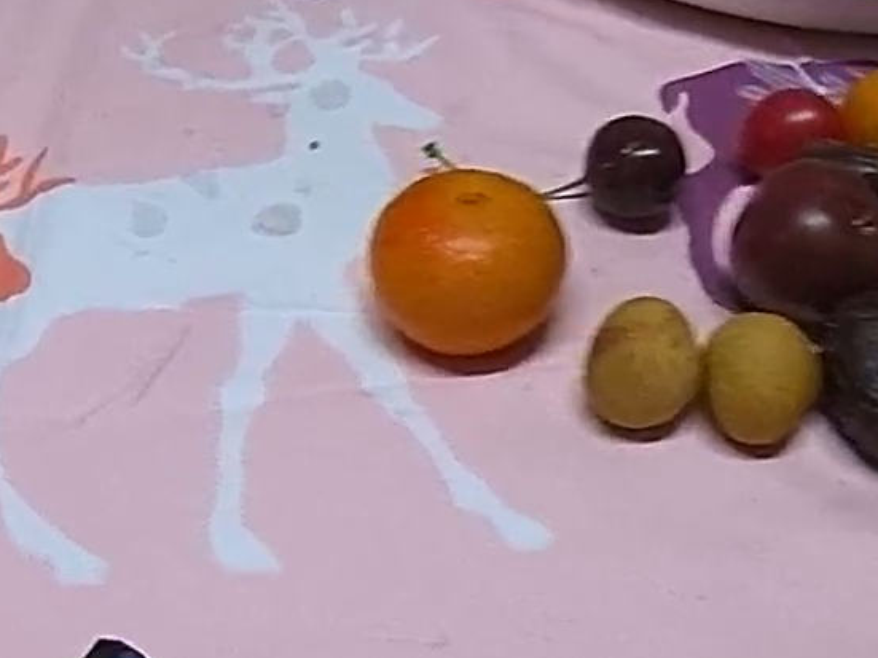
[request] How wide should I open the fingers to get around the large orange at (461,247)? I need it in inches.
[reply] 1.6 inches.
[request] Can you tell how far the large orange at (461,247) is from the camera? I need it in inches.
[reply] 7.9 inches.
